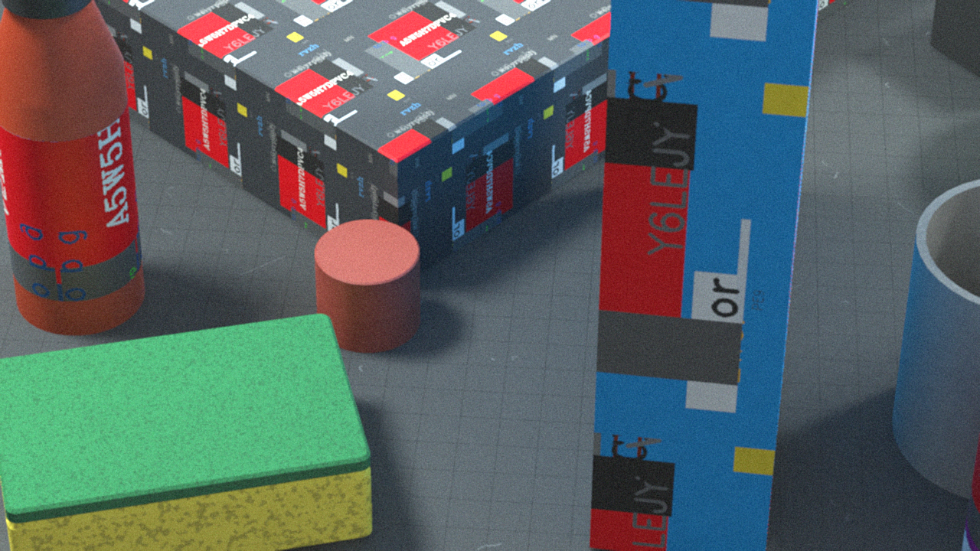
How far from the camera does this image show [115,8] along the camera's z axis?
3.368 feet

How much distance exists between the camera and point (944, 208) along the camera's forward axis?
89.4 centimetres

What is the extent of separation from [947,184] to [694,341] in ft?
0.78

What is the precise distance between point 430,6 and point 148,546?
0.825ft

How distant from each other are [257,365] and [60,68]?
0.11 metres

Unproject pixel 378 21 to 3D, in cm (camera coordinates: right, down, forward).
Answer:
(-4.0, -9.1, 100.9)

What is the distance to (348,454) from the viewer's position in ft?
2.83

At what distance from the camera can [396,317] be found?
3.103 feet

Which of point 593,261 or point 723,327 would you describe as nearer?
point 723,327

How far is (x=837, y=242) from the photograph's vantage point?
100.1 centimetres

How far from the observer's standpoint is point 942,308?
0.86 meters

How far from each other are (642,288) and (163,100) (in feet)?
0.93

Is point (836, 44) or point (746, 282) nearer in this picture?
point (746, 282)

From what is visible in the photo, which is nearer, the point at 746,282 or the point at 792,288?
the point at 746,282

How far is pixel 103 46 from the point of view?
0.90 m

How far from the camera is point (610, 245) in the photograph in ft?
2.64

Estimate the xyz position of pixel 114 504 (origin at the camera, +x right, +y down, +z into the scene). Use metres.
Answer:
(-0.113, 0.069, 0.848)
